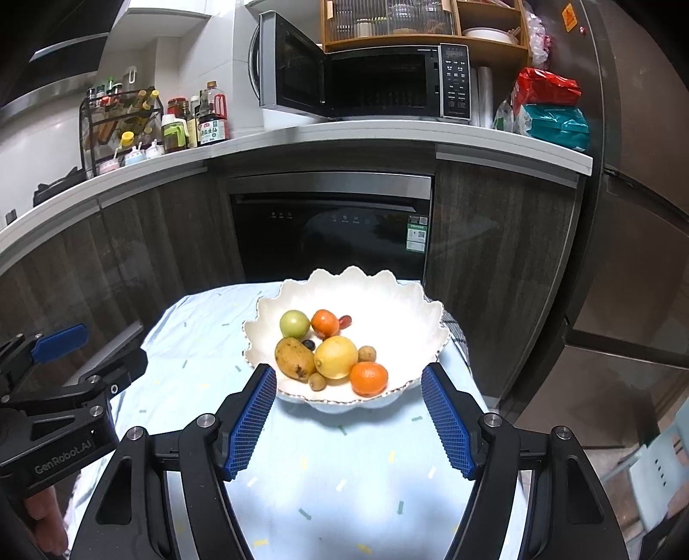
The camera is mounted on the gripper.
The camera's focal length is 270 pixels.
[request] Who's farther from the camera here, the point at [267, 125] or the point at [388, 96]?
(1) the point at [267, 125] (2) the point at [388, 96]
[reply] 1
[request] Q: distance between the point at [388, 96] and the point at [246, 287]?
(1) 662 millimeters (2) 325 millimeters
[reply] 1
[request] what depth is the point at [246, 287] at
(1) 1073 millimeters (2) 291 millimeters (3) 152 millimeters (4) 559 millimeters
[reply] 4
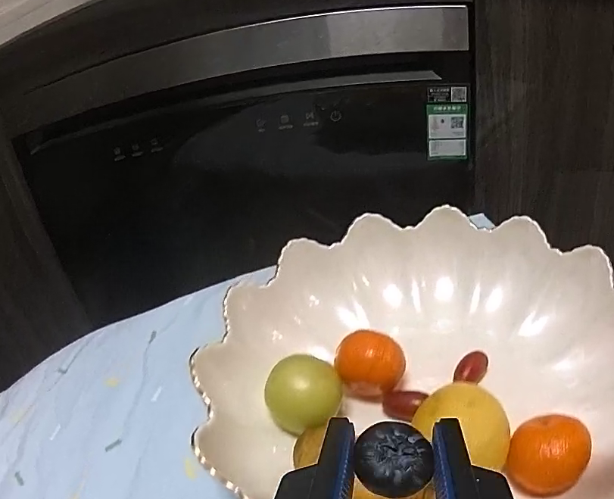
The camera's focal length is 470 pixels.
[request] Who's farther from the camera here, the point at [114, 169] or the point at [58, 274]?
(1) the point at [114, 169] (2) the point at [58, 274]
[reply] 2
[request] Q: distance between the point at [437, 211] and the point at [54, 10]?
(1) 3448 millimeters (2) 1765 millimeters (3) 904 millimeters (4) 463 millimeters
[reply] 4
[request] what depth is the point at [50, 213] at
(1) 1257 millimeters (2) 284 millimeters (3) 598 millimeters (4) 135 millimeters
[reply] 3
